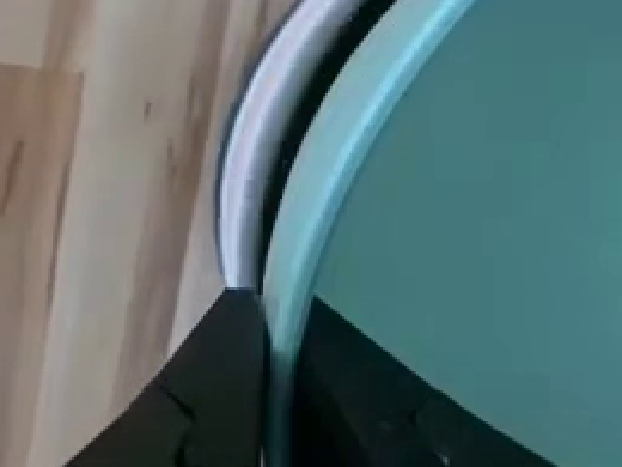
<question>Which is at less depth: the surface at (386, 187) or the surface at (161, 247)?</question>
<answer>surface at (386, 187)</answer>
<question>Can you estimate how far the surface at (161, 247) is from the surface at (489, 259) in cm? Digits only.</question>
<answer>16.6</answer>
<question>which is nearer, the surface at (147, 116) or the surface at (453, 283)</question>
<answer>surface at (453, 283)</answer>
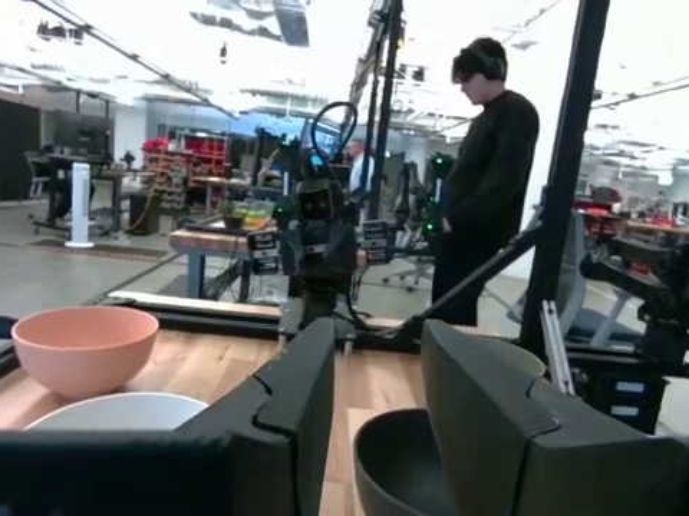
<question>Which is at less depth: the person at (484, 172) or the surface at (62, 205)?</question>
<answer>person at (484, 172)</answer>
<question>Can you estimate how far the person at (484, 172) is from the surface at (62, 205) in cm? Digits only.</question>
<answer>525.5</answer>
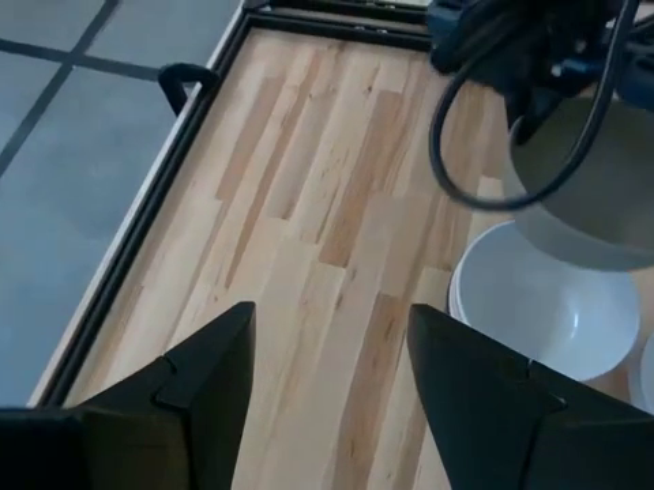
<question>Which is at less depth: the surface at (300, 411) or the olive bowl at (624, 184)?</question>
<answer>olive bowl at (624, 184)</answer>
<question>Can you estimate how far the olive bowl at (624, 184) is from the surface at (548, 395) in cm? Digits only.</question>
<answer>35.8</answer>
